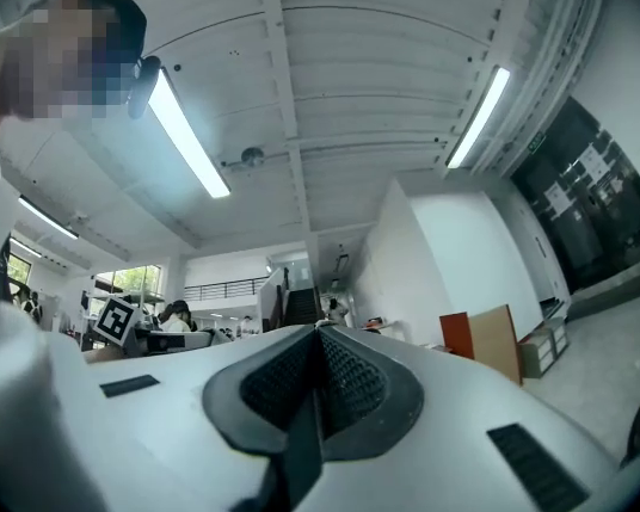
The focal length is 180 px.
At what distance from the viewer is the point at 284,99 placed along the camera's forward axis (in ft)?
3.51

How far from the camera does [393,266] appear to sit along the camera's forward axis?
112.37 inches

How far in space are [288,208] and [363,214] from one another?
4.490 ft

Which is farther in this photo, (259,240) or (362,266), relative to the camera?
(362,266)

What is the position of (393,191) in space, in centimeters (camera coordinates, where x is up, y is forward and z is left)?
(89.8, 234.6, -104.7)

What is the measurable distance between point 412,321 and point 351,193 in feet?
6.89

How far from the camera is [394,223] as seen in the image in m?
2.54

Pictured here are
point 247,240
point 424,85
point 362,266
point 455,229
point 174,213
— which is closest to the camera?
point 424,85

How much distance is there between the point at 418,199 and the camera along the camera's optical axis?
205.3 centimetres

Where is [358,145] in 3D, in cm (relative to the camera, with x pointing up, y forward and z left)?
(123.5, 177.0, -44.2)

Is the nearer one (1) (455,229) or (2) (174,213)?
(1) (455,229)

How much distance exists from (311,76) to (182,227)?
2793 millimetres

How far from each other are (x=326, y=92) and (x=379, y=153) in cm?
99.6

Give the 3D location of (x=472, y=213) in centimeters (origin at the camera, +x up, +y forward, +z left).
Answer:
(53.2, 196.3, -205.3)

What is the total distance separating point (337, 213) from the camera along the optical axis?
2.97 m

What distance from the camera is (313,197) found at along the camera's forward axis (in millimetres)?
2492

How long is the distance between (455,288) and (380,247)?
1.76m

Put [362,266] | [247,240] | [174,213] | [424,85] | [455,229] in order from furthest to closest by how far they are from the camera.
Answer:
1. [362,266]
2. [247,240]
3. [174,213]
4. [455,229]
5. [424,85]

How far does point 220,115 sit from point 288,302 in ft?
22.60

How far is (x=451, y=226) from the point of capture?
1897 mm

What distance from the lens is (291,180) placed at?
2.12m

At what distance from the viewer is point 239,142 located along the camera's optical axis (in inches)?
58.13

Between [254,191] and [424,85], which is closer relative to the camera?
[424,85]
